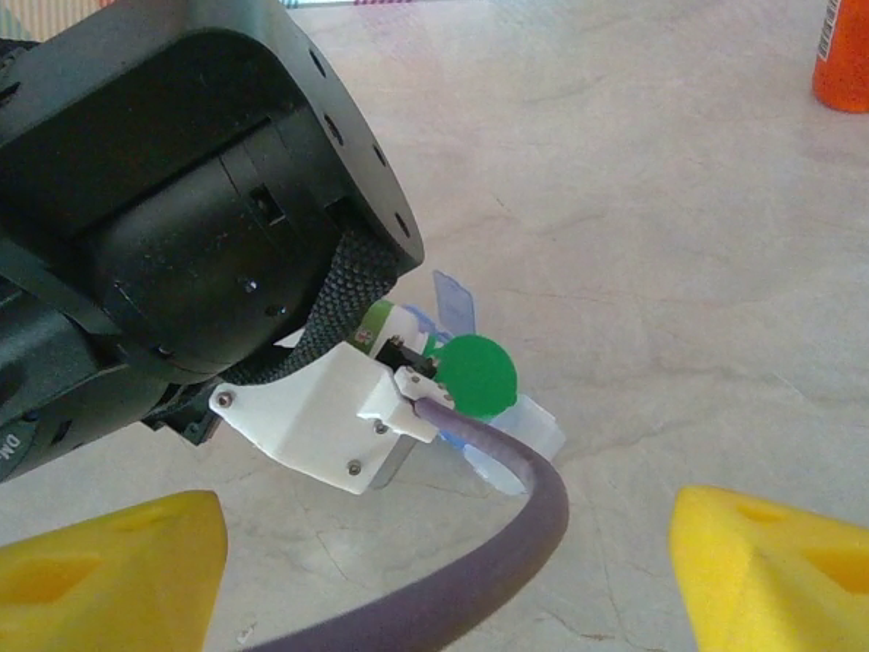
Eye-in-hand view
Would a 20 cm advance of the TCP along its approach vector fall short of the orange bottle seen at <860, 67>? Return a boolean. True
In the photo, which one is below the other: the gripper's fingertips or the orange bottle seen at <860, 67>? The gripper's fingertips.
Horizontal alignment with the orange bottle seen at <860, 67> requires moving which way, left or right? Right.
